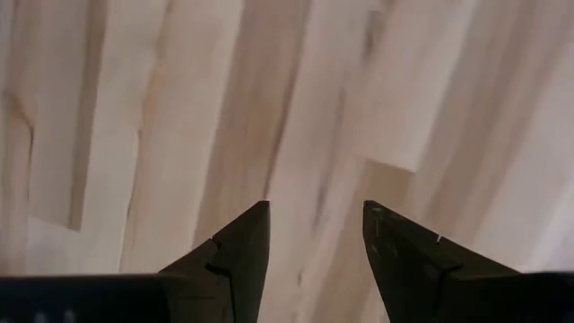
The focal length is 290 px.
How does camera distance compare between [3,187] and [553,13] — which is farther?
[3,187]

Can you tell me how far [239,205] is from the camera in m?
0.20

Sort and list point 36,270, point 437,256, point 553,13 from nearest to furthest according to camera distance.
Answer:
1. point 437,256
2. point 553,13
3. point 36,270

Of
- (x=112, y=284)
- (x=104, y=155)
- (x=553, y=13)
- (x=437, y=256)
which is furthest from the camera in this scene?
(x=104, y=155)

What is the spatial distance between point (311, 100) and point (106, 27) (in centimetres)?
14.4

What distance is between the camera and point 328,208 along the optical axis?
0.652ft

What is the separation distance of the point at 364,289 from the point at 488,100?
15.0cm

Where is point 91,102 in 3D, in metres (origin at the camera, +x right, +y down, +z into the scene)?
(-0.138, -0.042, 0.202)

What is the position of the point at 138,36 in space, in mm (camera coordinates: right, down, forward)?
(-100, -83, 190)

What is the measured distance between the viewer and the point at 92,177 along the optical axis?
0.21m

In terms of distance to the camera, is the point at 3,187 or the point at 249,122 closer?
the point at 249,122

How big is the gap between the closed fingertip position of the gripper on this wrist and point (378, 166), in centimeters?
9.3

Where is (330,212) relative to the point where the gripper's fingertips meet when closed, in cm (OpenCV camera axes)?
(1.8, 1.5, 9.0)

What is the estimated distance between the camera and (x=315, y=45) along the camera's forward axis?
0.18 m

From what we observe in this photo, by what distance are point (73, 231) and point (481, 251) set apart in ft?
0.97

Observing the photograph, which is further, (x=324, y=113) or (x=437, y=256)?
(x=324, y=113)

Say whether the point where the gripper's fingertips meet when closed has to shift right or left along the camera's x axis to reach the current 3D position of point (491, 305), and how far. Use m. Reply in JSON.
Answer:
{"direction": "right", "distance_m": 0.022}

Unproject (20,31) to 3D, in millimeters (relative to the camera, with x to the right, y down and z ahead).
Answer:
(-187, -91, 200)

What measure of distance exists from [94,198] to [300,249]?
15.8 centimetres

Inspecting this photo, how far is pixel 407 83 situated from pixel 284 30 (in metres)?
0.08

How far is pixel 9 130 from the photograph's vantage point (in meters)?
0.21

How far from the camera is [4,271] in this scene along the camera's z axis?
237 mm

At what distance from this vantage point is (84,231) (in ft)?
0.73

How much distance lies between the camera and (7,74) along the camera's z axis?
205 mm

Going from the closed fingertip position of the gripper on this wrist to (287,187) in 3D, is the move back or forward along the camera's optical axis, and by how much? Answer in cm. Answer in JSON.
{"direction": "forward", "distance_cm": 9.0}

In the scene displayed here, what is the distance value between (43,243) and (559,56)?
382 millimetres

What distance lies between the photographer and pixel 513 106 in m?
0.18
